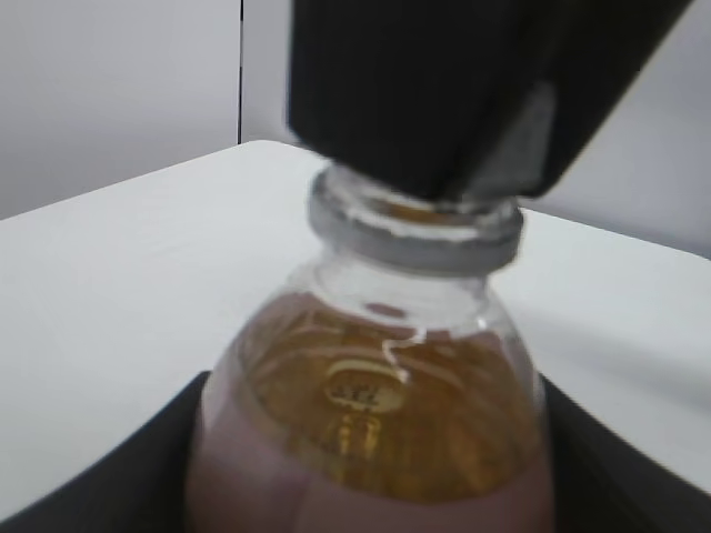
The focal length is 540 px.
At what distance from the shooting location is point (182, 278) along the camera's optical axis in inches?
16.74

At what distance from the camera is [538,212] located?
64.0 cm

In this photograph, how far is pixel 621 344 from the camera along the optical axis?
0.415 meters

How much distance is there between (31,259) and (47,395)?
159mm

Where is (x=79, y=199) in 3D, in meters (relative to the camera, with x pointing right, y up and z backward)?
(-0.261, 0.046, -0.520)

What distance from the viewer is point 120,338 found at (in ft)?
1.151

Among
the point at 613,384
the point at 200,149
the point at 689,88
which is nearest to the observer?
the point at 613,384

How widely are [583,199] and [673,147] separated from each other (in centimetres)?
10.3

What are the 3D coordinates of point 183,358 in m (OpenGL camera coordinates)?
(-0.107, -0.068, -0.341)

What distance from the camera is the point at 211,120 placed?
0.792m

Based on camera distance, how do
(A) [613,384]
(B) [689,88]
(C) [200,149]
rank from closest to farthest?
(A) [613,384] → (B) [689,88] → (C) [200,149]

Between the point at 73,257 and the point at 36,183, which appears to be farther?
the point at 36,183

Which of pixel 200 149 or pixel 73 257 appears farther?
pixel 200 149

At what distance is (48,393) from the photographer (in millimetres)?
300

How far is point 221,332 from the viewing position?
0.371 meters

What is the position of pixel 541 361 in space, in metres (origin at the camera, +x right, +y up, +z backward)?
(0.130, -0.079, -0.383)

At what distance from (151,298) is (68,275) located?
0.220 ft

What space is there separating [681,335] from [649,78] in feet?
0.910

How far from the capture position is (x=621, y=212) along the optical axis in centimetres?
62.5

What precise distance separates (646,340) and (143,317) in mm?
373

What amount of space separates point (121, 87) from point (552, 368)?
56.3 centimetres

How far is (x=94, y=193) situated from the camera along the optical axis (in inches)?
21.20

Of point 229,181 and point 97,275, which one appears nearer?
point 97,275
